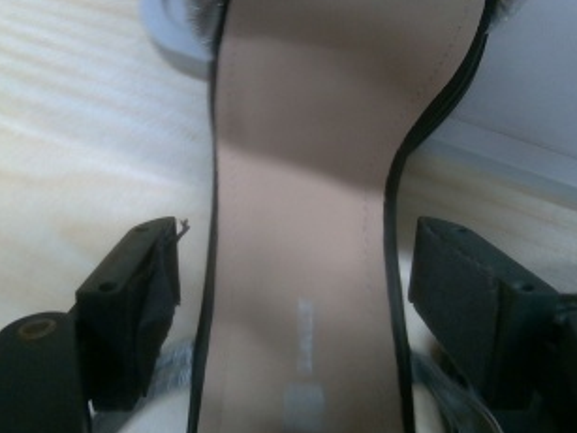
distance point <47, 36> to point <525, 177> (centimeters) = 19
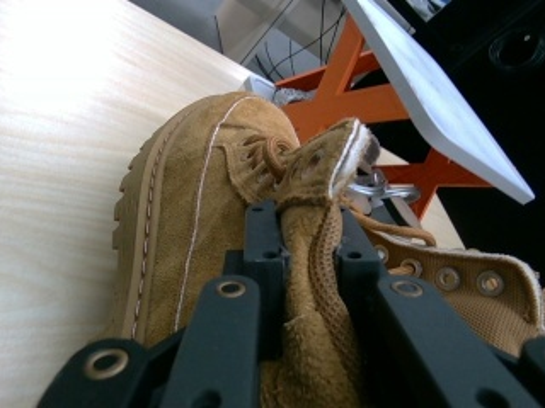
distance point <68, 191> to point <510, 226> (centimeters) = 134
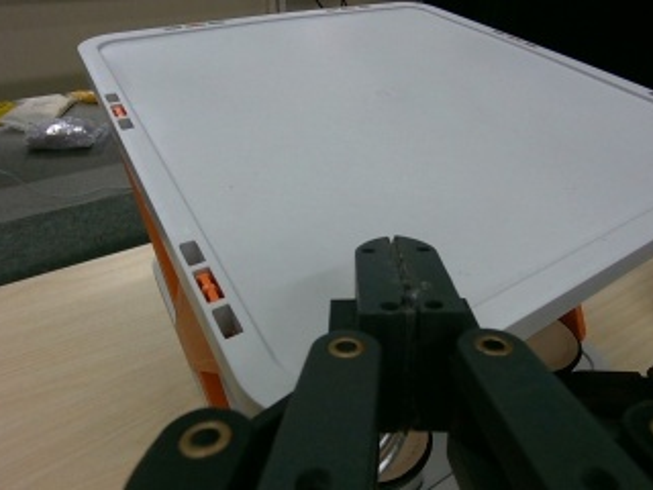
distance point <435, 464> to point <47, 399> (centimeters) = 23
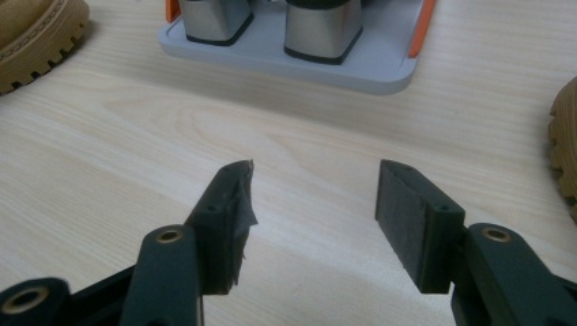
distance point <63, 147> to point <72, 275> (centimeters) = 11
